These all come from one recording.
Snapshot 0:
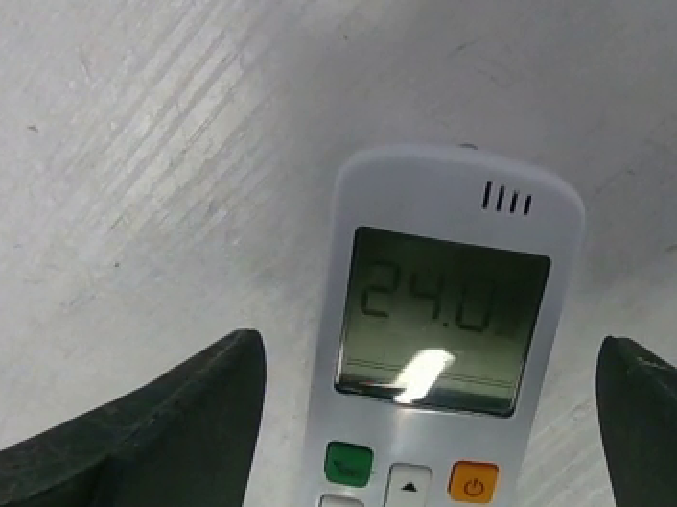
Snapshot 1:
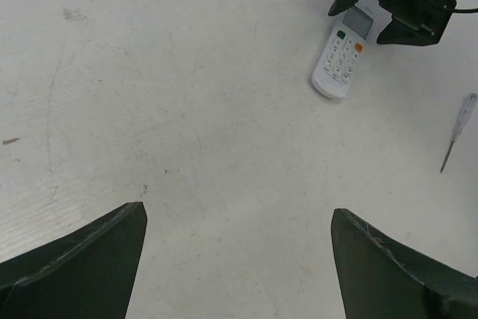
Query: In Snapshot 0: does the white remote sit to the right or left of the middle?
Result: Right
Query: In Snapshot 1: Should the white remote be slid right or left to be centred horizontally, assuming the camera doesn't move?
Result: Left
